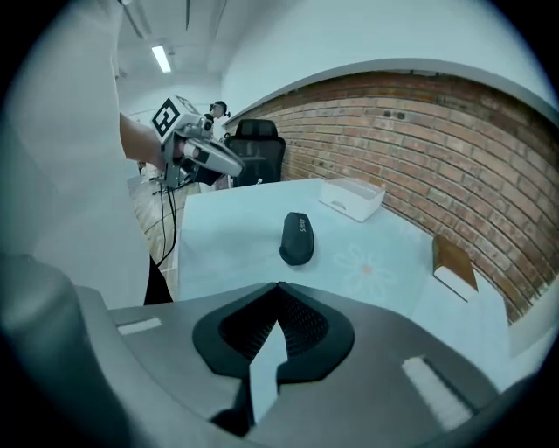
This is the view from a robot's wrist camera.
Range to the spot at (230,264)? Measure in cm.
25.0cm.
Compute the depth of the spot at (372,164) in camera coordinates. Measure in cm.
57.8cm.
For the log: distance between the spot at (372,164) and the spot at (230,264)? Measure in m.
0.766m.
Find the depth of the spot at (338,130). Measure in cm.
68.8cm.
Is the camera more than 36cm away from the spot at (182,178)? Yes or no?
No.
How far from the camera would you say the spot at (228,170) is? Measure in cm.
19.4cm.
